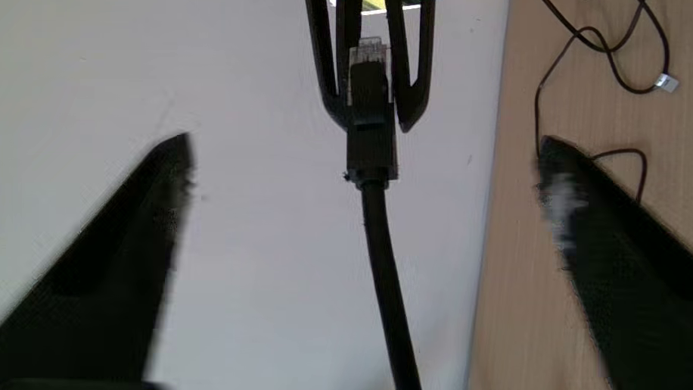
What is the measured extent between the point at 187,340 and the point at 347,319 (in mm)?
161

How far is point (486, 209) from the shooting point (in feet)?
1.915

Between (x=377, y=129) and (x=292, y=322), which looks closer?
(x=377, y=129)

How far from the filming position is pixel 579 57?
49.4 cm

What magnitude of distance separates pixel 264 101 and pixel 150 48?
0.122 m

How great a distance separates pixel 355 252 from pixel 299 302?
0.259ft

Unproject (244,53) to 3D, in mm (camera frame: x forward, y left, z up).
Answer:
(497, 106, 146)

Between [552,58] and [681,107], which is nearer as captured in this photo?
[681,107]

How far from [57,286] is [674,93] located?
1.481 feet

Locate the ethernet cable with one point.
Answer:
(380,256)

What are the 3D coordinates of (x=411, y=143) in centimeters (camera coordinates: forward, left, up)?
(55.7, -7.2, 5.9)

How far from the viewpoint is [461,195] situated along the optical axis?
1.883 ft

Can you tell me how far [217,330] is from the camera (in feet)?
1.550

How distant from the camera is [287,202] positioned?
503 mm

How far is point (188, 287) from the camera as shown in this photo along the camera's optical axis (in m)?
0.465

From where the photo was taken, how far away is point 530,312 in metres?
0.491

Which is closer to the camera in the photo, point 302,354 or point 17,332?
point 17,332

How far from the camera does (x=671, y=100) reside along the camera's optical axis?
0.396 metres
